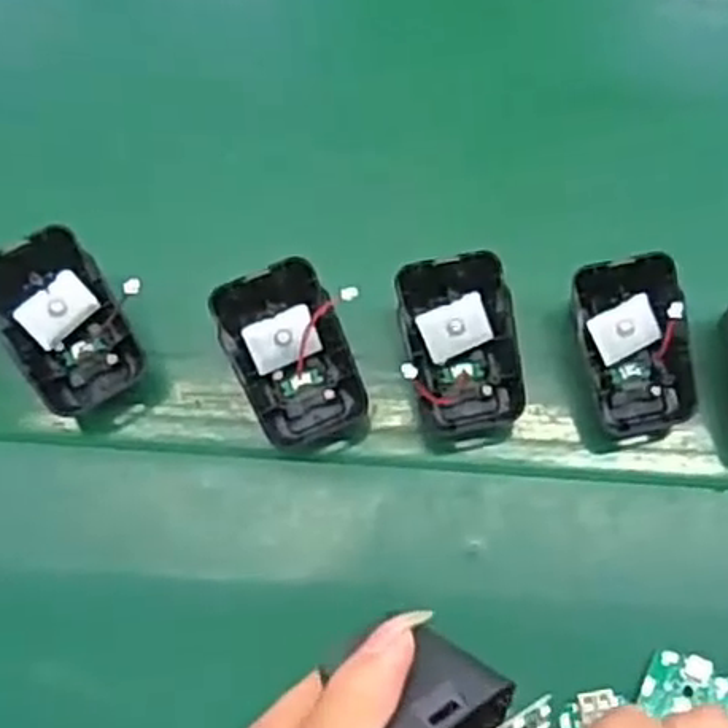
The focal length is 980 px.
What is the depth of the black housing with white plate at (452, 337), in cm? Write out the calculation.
Edges: (447, 258), (473, 443)
Actual span: about 7.5 cm
Span in the image = sqrt((473 - 447)^2 + (443 - 258)^2) = 187 px
Depth = focal length * actual span / span in the image = 980 * 7.5 / 187 = 39.3 cm
